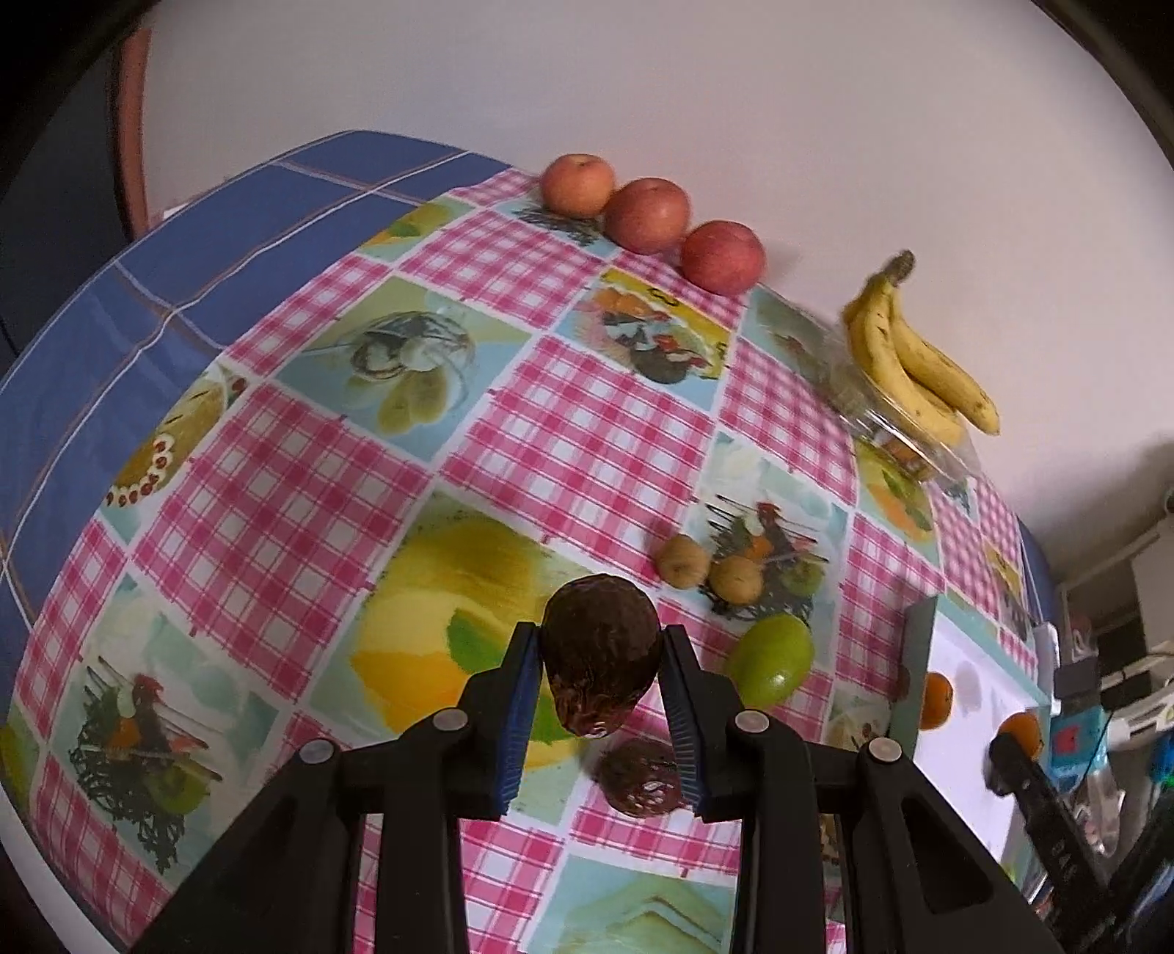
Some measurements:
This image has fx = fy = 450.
Teleop here, how wide is the brown fruit at pixel [682, 561] so I can set the jaws? Give it in centimetres. Format: JSON
Answer:
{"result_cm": 2.6}
Distance from camera: which is greater, the dark fruit at pixel [637, 776] or the green fruit at pixel [768, 664]? Format: JSON
Answer:
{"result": "green fruit"}
What is the depth value of the brown fruit at pixel [682, 561]? Give it in centimetres. Format: JSON
Answer:
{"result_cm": 21.1}
